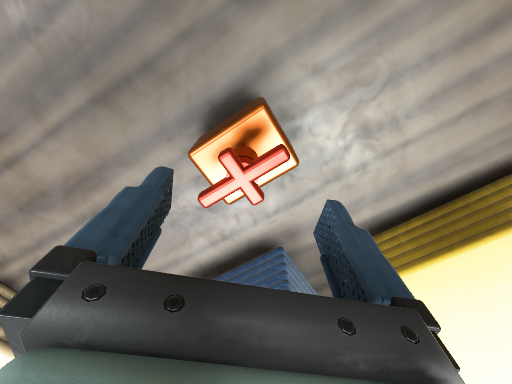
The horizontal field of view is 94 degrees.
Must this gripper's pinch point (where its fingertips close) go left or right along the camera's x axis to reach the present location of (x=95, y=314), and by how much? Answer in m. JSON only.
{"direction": "left", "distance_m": 0.029}

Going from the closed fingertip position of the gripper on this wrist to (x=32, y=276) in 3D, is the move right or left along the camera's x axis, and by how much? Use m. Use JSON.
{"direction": "left", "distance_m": 0.056}

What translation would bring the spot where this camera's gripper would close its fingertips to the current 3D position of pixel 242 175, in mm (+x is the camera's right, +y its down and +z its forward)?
(-7, -21, 46)

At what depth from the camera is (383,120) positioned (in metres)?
0.29

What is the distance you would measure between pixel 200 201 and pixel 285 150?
0.09m

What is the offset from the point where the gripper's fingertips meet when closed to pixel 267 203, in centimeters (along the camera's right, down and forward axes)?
(2.1, 0.9, 18.5)

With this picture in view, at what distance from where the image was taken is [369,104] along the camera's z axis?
0.914 feet

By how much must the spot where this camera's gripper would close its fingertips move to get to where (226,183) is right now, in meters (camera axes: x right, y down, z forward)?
(-0.020, -0.014, 0.050)

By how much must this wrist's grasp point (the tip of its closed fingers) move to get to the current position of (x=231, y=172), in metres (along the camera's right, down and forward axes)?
(-0.016, -0.023, 0.045)

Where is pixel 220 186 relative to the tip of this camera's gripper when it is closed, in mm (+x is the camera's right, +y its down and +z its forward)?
(-26, -12, 52)

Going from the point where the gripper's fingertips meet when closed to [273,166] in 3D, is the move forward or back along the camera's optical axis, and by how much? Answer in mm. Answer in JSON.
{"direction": "forward", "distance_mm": 43}

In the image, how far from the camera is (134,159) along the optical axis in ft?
1.01

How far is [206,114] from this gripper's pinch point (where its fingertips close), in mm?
170

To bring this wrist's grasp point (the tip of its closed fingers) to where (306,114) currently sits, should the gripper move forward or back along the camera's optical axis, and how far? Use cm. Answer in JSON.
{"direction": "forward", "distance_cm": 13.0}

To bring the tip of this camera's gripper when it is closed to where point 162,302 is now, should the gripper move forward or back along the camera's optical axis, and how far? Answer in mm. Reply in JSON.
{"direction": "back", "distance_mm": 98}

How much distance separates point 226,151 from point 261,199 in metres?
0.05

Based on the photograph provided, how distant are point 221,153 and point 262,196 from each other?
0.168ft

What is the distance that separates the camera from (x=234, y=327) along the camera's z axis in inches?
2.14

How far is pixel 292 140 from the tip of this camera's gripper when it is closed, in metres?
0.17

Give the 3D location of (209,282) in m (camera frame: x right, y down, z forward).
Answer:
(-0.012, 0.024, 0.064)
